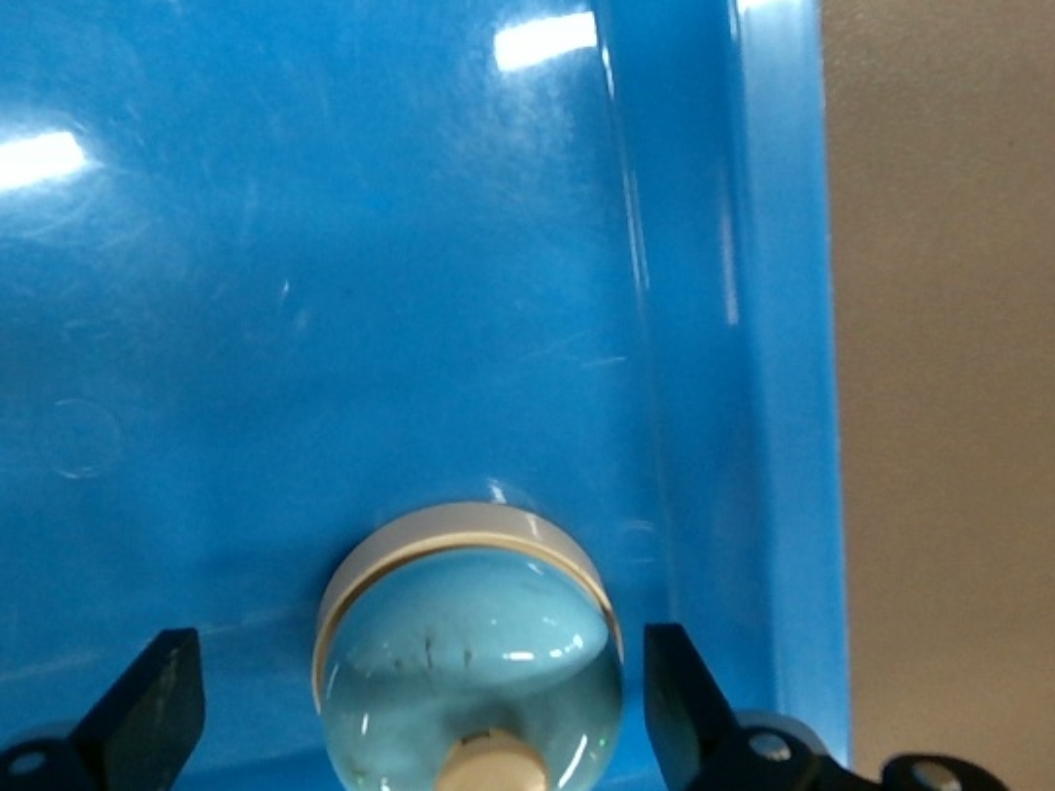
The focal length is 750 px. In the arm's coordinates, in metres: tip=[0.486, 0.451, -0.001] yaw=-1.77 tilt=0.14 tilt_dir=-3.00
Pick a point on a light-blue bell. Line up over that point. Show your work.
Light-blue bell: at (467, 646)
Going straight down, the gripper lands at: (421, 640)
Error right in the image: about 0.008 m
Error up in the image: about 0.019 m
Image right, in the arm's axes = (cos(yaw), sin(yaw)) = (cos(-1.77), sin(-1.77)) = (-0.198, -0.980)
Image up, in the arm's axes = (-sin(yaw), cos(yaw)) = (0.980, -0.198)
Move = error right * image right + error up * image up = 0.008 * (-0.198, -0.980) + 0.019 * (0.980, -0.198) = (0.017, -0.012) m
Target = tip + move = (0.486, 0.451) + (0.017, -0.012) = (0.503, 0.439) m
Distance to move = sqrt(0.017^2 + (-0.012)^2) = 0.021 m
Lined up to begin with (within 0.02 m)? 0.021 >= 0.02, so no
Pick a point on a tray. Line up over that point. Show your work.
Tray: at (234, 286)
Going straight down, the gripper lands at: (421, 640)
Error right in the image: about -0.033 m
Error up in the image: about 0.078 m
Image right, in the arm's axes = (cos(yaw), sin(yaw)) = (cos(-1.77), sin(-1.77)) = (-0.198, -0.980)
Image up, in the arm's axes = (-sin(yaw), cos(yaw)) = (0.980, -0.198)
Move = error right * image right + error up * image up = -0.033 * (-0.198, -0.980) + 0.078 * (0.980, -0.198) = (0.083, 0.017) m
Target = tip + move = (0.486, 0.451) + (0.083, 0.017) = (0.569, 0.468) m
Distance to move = sqrt(0.083^2 + 0.017^2) = 0.085 m
Lined up to begin with (within 0.02 m)? 0.085 >= 0.02, so no
